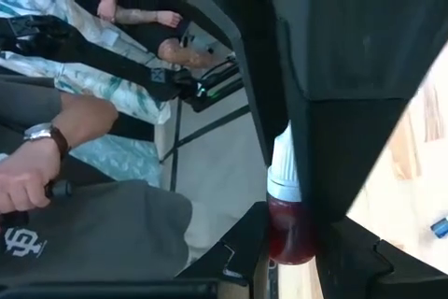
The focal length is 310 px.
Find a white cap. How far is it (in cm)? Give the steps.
Pixel: (282, 176)
Edges: (276, 138), (285, 199)
Size in the image = √((285 - 276)² + (199 - 138)²) = 62 px
Physical size ≈ 2.0 cm
Distance = focal length × physical size / size in the image = 310 × 2.0 / 62 = 10.0 cm
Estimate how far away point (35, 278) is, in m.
0.56
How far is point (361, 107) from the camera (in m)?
0.07
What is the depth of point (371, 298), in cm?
6.3
